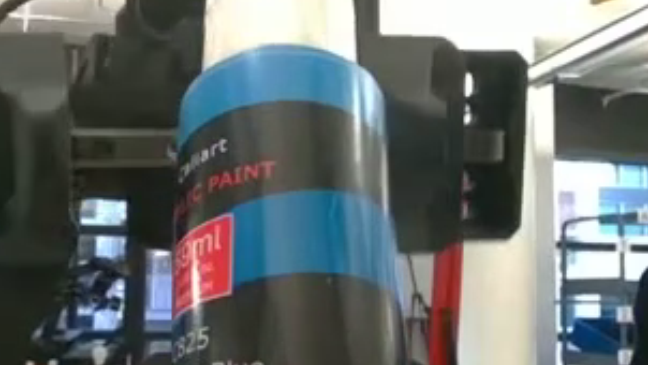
[INFO] the surface at (490, 269) observed depth (centimeters): 461.1
[INFO] the surface at (245, 265) depth value (centimeters): 8.5
[INFO] the surface at (179, 69) camera distance (centimeters): 20.7
[INFO] the surface at (222, 95) depth value (centimeters): 10.0
[INFO] range to the surface at (91, 183) (centimeters): 19.8
[INFO] the surface at (372, 106) vs the surface at (619, 245) nearer: surface at (372, 106)
[INFO] the surface at (490, 269) to the surface at (222, 95) straight line (centimeters): 467.0
